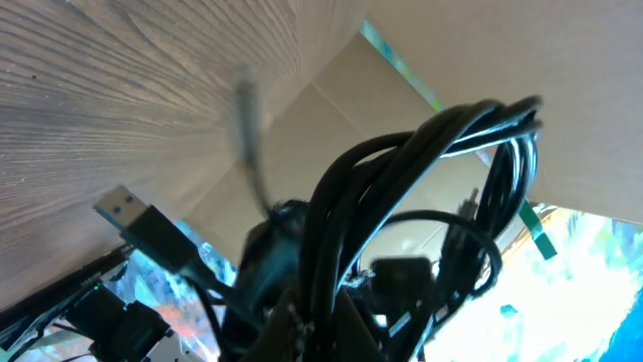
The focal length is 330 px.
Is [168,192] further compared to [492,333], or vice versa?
[492,333]

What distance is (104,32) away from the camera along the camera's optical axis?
6.85 inches

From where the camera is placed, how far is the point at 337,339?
62 mm

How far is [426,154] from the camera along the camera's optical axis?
0.09 meters

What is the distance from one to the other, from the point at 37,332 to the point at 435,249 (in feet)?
3.32

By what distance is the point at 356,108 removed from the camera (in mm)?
1018

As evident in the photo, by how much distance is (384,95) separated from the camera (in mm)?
1019

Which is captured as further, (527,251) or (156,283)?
(527,251)

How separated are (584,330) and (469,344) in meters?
0.48

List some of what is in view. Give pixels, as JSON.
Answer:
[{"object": "silver-tipped plug", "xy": [128, 208]}]

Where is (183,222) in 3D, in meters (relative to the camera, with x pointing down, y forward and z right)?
(0.131, 1.036, -0.443)

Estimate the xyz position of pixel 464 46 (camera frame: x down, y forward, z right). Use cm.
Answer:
(-30.5, 73.4, 32.1)

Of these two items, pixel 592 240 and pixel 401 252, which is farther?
pixel 592 240

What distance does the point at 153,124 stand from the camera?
1.009 ft

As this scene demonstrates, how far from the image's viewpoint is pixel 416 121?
1.03 m

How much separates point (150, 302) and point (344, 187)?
1226mm

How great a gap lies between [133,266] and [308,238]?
46.87 inches

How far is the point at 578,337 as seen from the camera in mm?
1277
